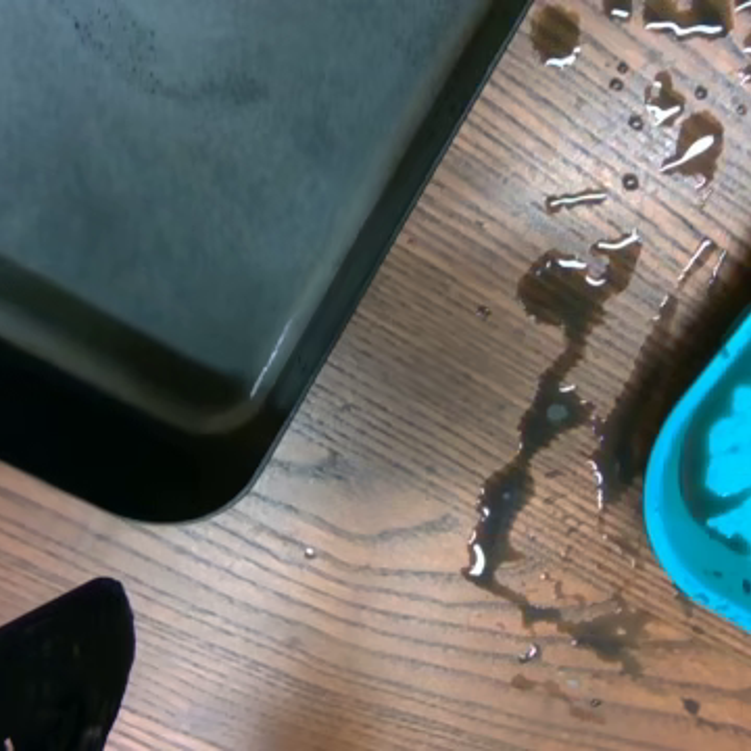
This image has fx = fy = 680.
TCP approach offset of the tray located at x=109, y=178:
4 inches
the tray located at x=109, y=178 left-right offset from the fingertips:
left: 3 inches
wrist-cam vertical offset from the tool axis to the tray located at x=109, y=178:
up: 2 inches
